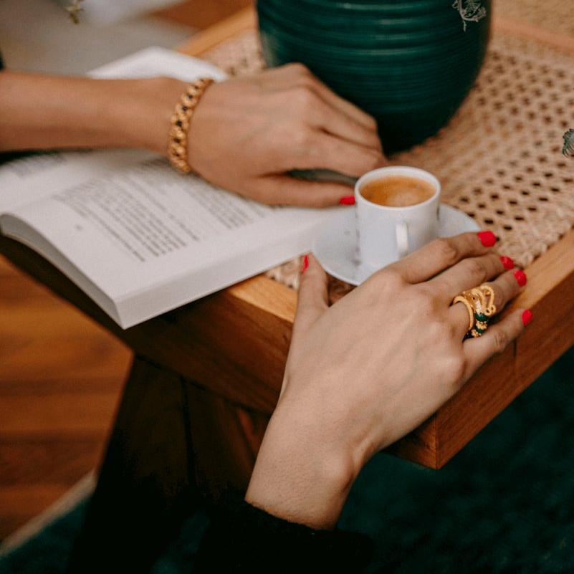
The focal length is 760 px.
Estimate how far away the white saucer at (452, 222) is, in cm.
63.4
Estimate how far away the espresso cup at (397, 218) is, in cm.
59.1
